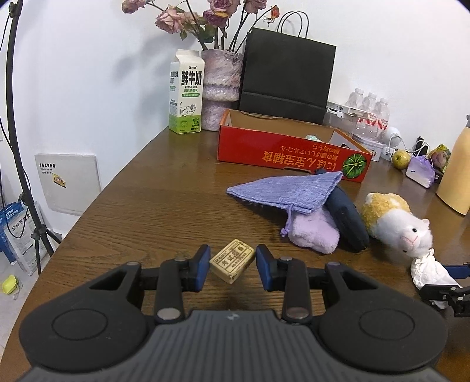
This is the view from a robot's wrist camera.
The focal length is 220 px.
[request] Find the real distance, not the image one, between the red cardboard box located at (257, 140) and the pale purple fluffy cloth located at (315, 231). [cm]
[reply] The distance of the red cardboard box located at (257, 140) from the pale purple fluffy cloth located at (315, 231) is about 22.7 cm.
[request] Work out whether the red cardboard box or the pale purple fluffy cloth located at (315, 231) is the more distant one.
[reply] Between the red cardboard box and the pale purple fluffy cloth located at (315, 231), the more distant from the lens is the red cardboard box.
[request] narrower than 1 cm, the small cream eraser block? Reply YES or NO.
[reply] NO.
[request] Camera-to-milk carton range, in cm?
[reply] The milk carton sits 48.7 cm from the camera.
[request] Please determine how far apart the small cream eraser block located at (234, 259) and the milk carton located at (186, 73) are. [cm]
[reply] In the real scene, the small cream eraser block located at (234, 259) and the milk carton located at (186, 73) are separated by 50.5 cm, point to point.
